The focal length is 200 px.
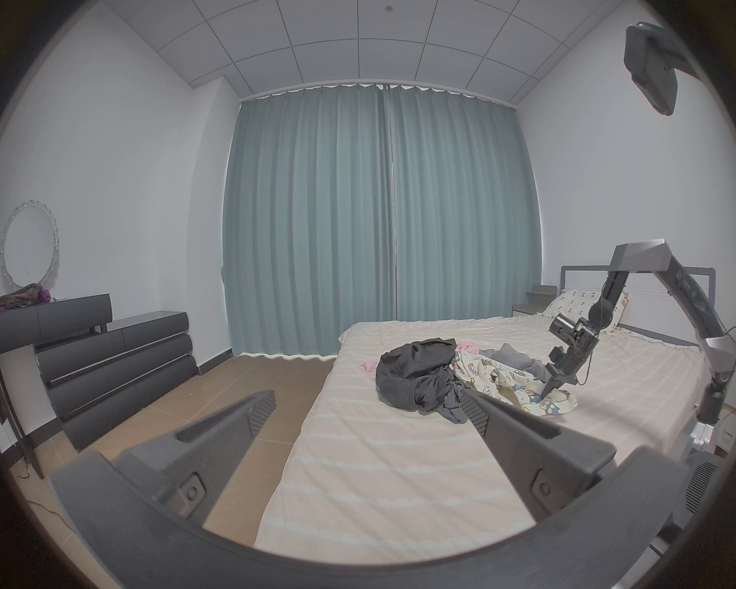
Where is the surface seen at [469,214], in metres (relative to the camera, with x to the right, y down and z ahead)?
(0.985, -0.753, 1.685)

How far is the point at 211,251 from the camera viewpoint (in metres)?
1.52

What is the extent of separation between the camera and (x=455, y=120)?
5.148 feet

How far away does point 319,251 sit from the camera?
5.643 ft

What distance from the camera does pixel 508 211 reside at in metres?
1.68

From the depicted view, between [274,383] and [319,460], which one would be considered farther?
[274,383]

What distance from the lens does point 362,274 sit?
1732 millimetres

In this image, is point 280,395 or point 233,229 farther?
point 233,229

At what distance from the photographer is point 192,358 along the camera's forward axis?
4.142 feet

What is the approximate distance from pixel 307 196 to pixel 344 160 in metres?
0.48

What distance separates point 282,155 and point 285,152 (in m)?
0.04

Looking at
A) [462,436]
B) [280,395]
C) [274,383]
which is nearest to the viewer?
[462,436]

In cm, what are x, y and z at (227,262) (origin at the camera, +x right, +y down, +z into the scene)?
(-136.8, -31.5, 170.2)

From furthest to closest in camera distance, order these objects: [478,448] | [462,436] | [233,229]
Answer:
[233,229]
[462,436]
[478,448]

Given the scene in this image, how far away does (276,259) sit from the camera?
172.1 cm

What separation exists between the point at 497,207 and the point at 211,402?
9.557 ft

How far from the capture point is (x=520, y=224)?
5.544 ft

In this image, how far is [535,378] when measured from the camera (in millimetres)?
464

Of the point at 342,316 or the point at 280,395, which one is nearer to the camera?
the point at 280,395

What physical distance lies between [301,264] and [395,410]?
1.52 metres

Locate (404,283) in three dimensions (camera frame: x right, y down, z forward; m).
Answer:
(0.337, -0.089, 1.727)

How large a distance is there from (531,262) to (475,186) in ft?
3.31

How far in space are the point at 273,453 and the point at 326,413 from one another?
1.919 feet
